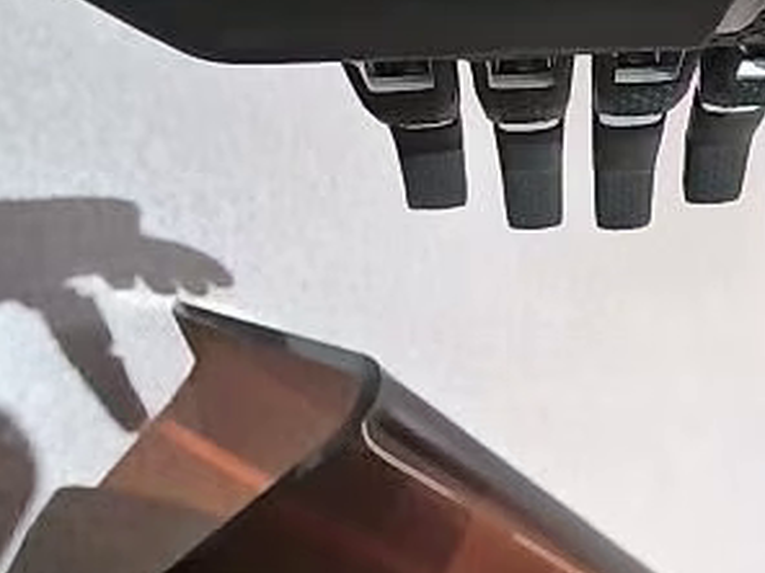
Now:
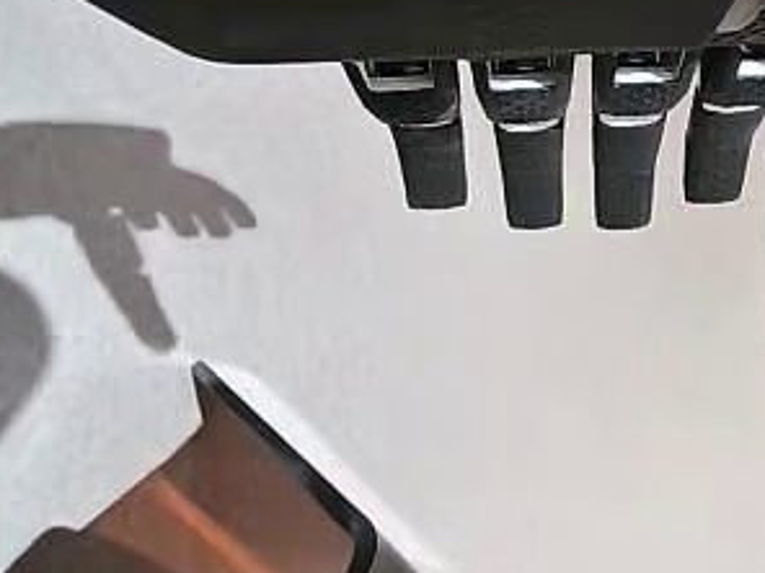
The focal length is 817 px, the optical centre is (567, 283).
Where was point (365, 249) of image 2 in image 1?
[315, 167]
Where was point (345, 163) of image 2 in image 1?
[275, 84]
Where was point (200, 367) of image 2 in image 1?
[181, 307]
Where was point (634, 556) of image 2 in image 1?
[641, 425]
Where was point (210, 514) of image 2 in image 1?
[222, 446]
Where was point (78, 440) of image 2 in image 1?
[74, 395]
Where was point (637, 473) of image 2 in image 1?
[628, 347]
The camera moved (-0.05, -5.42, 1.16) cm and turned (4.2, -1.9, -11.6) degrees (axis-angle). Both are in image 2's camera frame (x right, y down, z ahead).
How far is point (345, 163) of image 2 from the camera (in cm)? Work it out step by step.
Same point in image 1: (275, 84)
Lens distortion: small
Without the rotation = (275, 84) rotated by (-4.2, 1.9, 11.6) degrees = (348, 98)
Disparity in y = 98 - 163 = -65 px
Pixels from centre = 98 - 283 = -185 px
Depth = (focal length * move down - pixels from centre * move ahead) / disparity = (817 * (-5.42) - (-185) * 1.16) / (-65) = (-4428.14 - (-214.6)) / (-65) = -4213.54 / (-65) = 64.8 cm
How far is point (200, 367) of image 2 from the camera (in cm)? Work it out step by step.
Same point in image 1: (181, 307)
Lens distortion: small
Without the rotation = (181, 307) rotated by (-4.2, 1.9, 11.6) degrees = (210, 291)
Disparity in y = 291 - 367 = -76 px
Pixels from centre = 291 - 283 = 8 px
Depth = (focal length * move down - pixels from centre * move ahead) / disparity = (817 * (-5.42) - 8 * 1.16) / (-76) = (-4428.14 - 9.28) / (-76) = -4437.42 / (-76) = 58.4 cm
